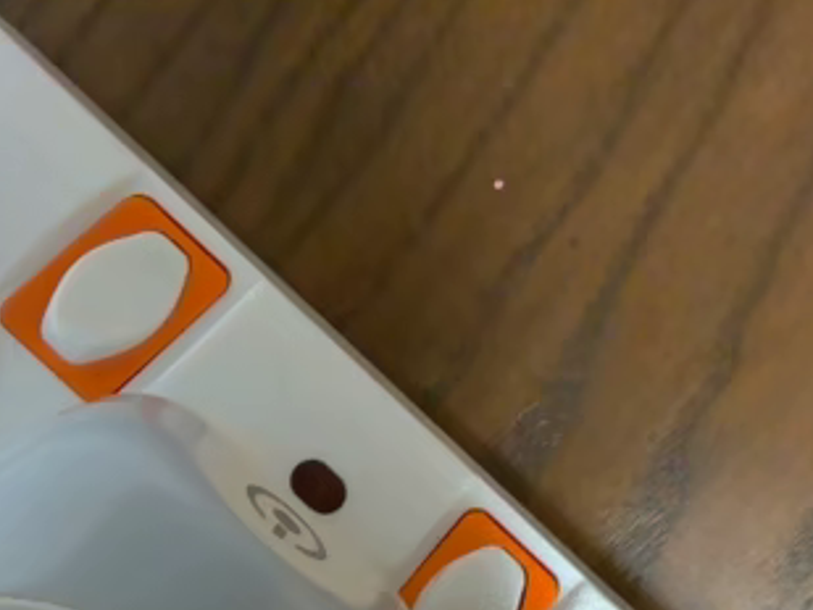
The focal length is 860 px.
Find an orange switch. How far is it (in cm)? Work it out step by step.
Position in the image: (101, 311)
Endpoints: (45, 361), (188, 232)
Size in the image = √((188 - 45)² + (361 - 232)²) = 193 px
Physical size ≈ 2.2 cm
Distance = focal length × physical size / size in the image = 860 × 2.2 / 193 = 9.8 cm
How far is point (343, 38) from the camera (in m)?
0.12
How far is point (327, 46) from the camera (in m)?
0.12
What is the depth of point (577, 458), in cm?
12.4
